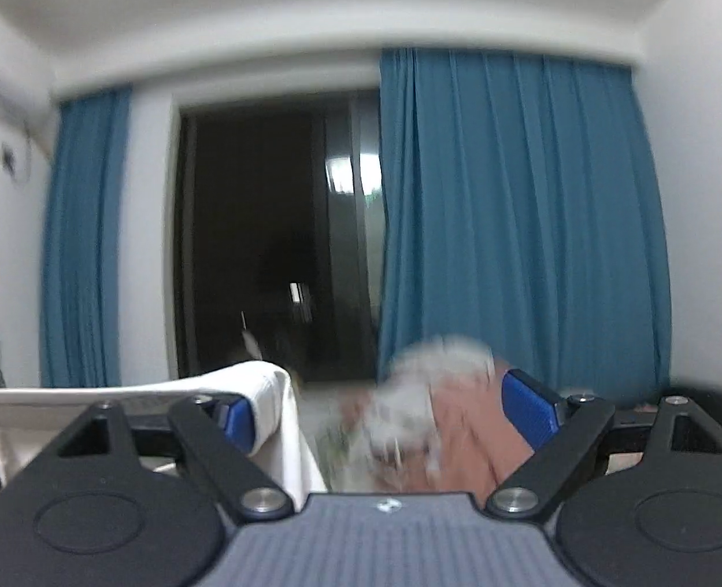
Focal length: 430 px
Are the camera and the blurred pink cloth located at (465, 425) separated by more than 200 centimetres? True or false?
False
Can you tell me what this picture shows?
A gripper with two jaws is seen in a room with white cloth by its left jaw, a blurry pink and white heap ahead, and curtains beside a dark window.
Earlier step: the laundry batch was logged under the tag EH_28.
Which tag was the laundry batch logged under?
Tag EH_28
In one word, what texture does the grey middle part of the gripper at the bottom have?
Ridged
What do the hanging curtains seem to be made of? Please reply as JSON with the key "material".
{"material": "fabric"}
